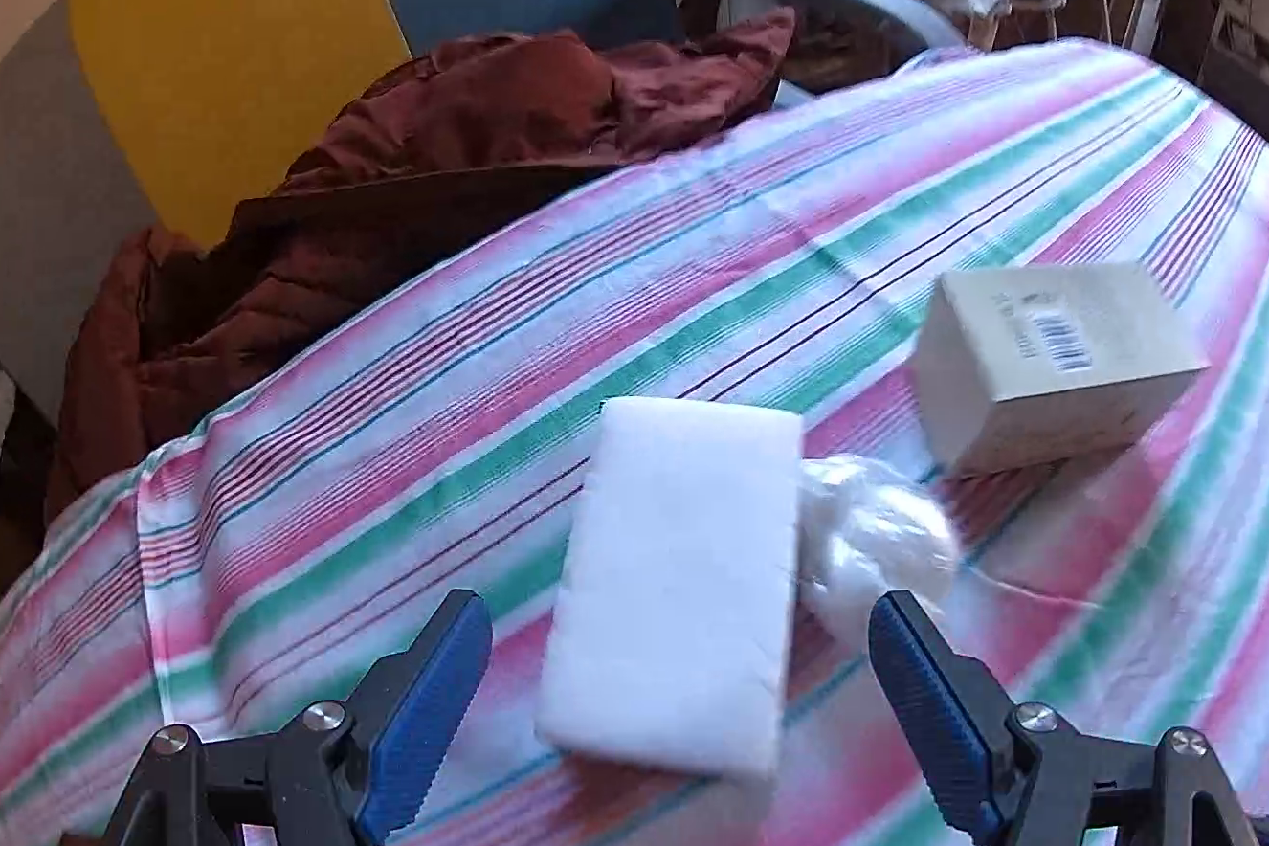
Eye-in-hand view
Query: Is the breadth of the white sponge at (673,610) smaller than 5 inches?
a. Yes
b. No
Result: a. Yes
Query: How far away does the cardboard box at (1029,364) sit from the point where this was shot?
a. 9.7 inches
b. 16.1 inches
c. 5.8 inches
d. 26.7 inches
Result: c. 5.8 inches
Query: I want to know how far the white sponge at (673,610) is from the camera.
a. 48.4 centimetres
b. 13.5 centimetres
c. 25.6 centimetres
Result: b. 13.5 centimetres
